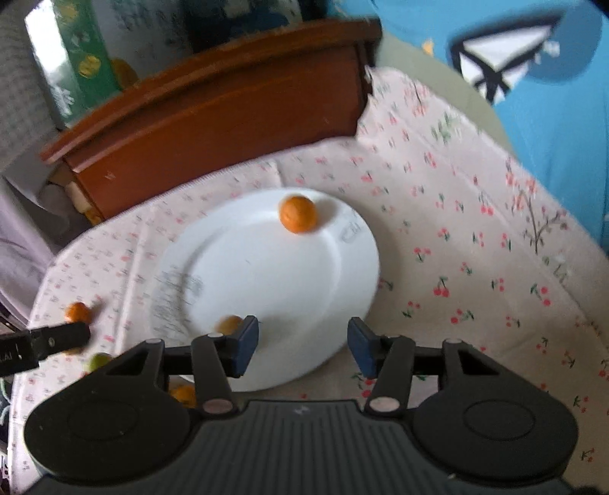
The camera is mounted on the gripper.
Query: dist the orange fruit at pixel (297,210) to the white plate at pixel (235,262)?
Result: 7.3 centimeters
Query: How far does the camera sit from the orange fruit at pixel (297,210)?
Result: 24.0 centimeters
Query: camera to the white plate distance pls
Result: 25.5 centimeters
